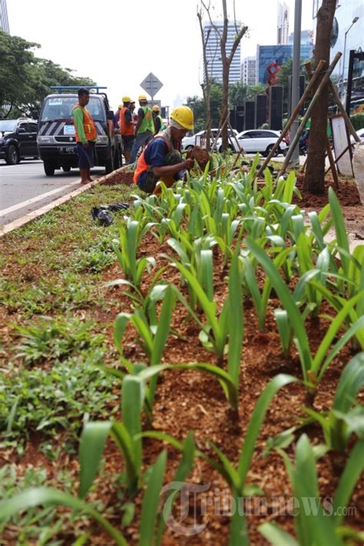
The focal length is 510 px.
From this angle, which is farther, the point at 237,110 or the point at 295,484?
the point at 237,110

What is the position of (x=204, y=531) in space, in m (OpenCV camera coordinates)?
(0.05, 0.58, 1.16)

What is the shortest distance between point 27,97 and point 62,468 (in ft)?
165

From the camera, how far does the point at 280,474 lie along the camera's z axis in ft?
4.26

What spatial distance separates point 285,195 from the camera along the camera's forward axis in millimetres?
3406

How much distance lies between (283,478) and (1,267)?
276cm

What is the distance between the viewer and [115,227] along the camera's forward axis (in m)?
4.70

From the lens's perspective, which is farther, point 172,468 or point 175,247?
point 175,247

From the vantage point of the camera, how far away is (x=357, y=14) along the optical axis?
60281 millimetres

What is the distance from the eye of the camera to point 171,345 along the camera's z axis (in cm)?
201

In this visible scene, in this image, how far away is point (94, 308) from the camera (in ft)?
8.59

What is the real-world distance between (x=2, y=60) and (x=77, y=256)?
146ft

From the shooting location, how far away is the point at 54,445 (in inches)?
61.4

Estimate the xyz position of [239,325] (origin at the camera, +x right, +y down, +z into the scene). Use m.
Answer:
(0.17, 0.15, 1.50)

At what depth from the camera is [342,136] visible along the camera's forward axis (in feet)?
25.3

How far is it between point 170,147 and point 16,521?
436cm

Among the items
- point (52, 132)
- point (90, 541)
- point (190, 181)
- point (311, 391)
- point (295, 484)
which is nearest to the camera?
point (295, 484)

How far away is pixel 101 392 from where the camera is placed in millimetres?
1778

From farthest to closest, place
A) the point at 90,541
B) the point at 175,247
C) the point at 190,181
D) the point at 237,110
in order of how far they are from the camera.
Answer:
the point at 237,110, the point at 190,181, the point at 175,247, the point at 90,541

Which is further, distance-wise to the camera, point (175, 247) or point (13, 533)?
point (175, 247)

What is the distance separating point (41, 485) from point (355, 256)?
143cm

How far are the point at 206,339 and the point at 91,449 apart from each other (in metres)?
0.81

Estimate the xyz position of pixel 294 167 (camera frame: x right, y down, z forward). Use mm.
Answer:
(2353, -2217, 10766)
